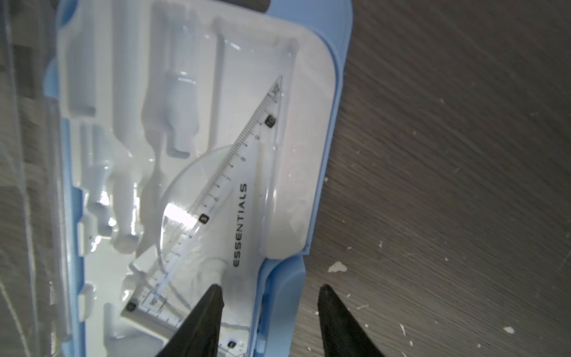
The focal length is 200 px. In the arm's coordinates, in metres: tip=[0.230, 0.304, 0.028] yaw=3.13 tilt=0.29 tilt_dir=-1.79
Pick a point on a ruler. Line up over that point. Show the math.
Ruler: pixel (157, 309)
Going straight down, the gripper lands at: (277, 294)
Error right in the image ≈ -0.055 m
Error up in the image ≈ -0.005 m
Image right, in the arm's axes = (cos(yaw), sin(yaw)) = (cos(3.13), sin(3.13)) = (-1.000, 0.012)
Image up, in the arm's axes = (-sin(yaw), cos(yaw)) = (-0.012, -1.000)
Move = error right · image right + error up · image up = -0.055 · (-1.000, 0.012) + (-0.005) · (-0.012, -1.000) = (0.055, 0.004) m
New position = tip + move = (0.230, 0.304) + (0.055, 0.004) = (0.285, 0.308) m
Length of the move = √(0.055² + 0.004²) = 0.055 m
Already lined up (within 0.02 m)? 0.055 ≥ 0.02, so no
